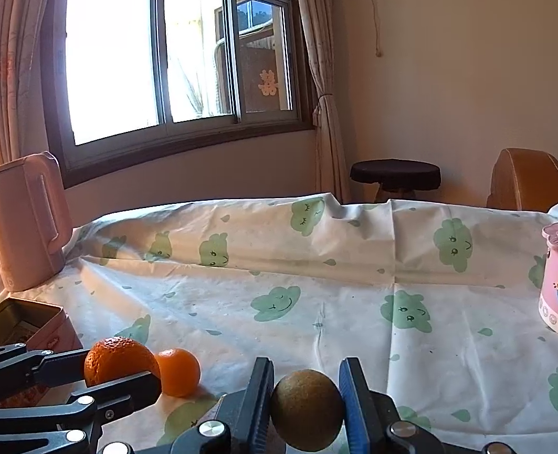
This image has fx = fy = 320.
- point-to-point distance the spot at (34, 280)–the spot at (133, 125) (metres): 1.15
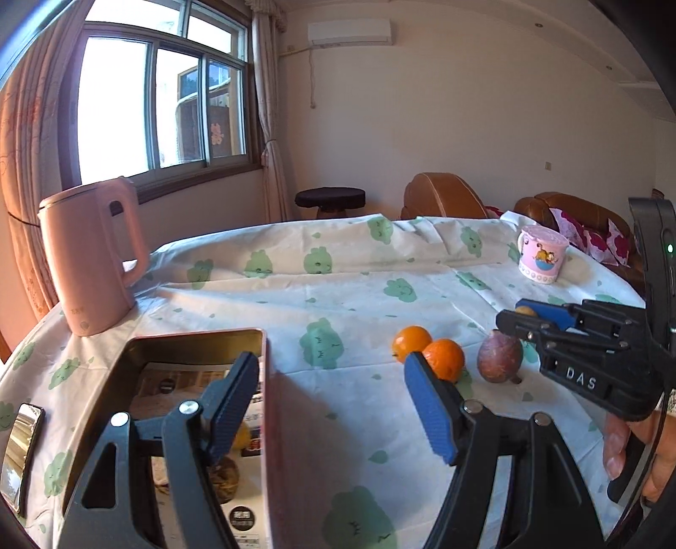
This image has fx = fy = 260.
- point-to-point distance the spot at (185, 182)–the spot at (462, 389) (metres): 1.60
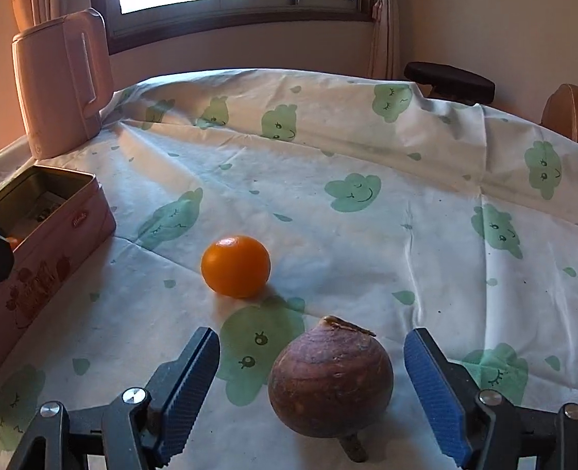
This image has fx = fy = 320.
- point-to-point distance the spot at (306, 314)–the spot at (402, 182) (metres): 0.17
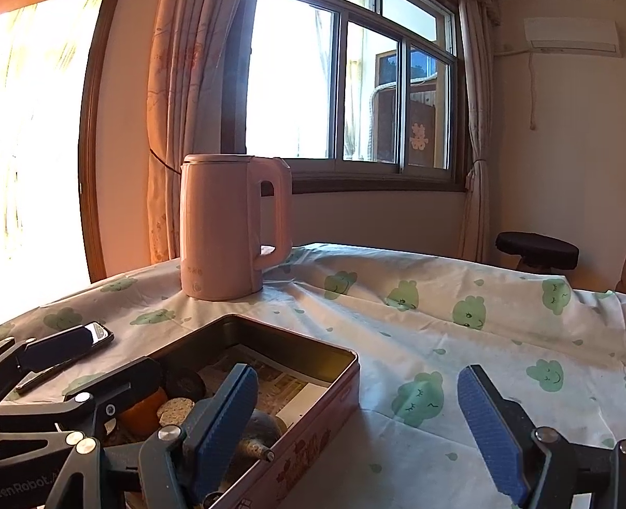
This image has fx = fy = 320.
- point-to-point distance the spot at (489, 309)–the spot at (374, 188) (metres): 1.36
